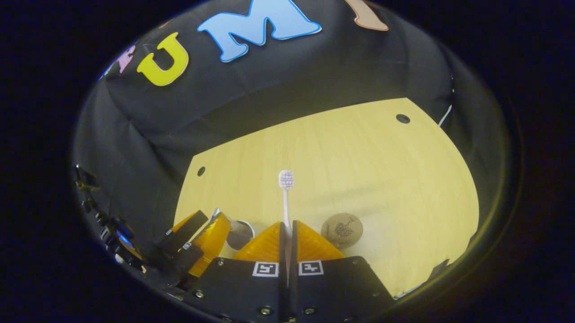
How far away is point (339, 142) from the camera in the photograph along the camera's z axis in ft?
1.470

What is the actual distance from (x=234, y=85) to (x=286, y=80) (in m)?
0.200

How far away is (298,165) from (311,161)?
0.042 m

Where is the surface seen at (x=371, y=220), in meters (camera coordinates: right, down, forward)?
(0.195, 0.113, 0.274)

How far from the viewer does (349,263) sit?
0.224ft

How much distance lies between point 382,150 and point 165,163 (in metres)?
1.126

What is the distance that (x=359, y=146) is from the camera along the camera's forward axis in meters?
0.408

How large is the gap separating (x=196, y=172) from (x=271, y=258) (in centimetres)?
73.7

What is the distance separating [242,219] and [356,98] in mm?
659

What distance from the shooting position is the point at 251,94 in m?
0.490

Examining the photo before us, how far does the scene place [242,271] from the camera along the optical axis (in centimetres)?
6.5

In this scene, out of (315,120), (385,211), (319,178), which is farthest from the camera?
(315,120)

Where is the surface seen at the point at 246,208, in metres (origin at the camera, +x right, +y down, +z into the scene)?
(-0.112, 0.112, 0.425)

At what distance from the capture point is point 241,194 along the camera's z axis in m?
0.472

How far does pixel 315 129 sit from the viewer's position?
0.529 meters

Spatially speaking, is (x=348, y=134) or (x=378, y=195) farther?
(x=348, y=134)

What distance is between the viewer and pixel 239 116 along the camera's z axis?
1.960 ft

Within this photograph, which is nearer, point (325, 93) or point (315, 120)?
point (325, 93)

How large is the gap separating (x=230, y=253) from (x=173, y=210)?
0.768m

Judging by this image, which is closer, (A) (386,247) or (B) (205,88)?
(A) (386,247)

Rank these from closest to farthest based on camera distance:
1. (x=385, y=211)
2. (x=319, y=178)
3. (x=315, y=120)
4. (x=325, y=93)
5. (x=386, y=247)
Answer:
(x=386, y=247)
(x=385, y=211)
(x=319, y=178)
(x=325, y=93)
(x=315, y=120)

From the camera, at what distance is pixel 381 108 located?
447 millimetres

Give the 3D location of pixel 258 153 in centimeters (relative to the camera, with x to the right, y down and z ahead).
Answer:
(-9.8, -9.9, 57.2)
